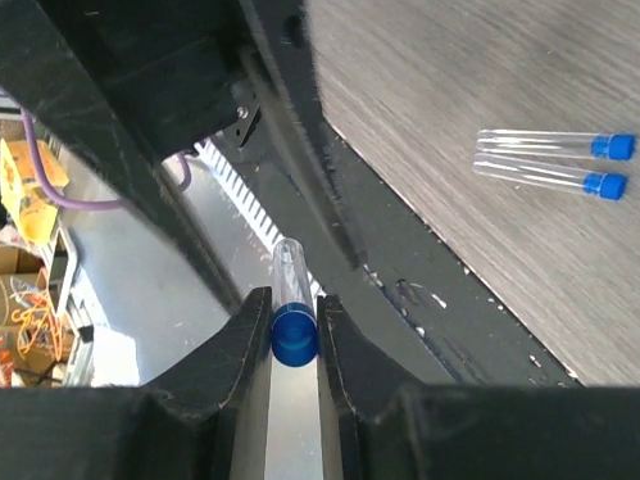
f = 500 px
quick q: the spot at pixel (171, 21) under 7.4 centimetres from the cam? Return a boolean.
False

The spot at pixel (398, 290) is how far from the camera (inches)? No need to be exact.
14 inches.

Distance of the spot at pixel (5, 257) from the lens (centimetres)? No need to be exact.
390 centimetres.

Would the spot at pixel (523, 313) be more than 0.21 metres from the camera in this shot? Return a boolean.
True

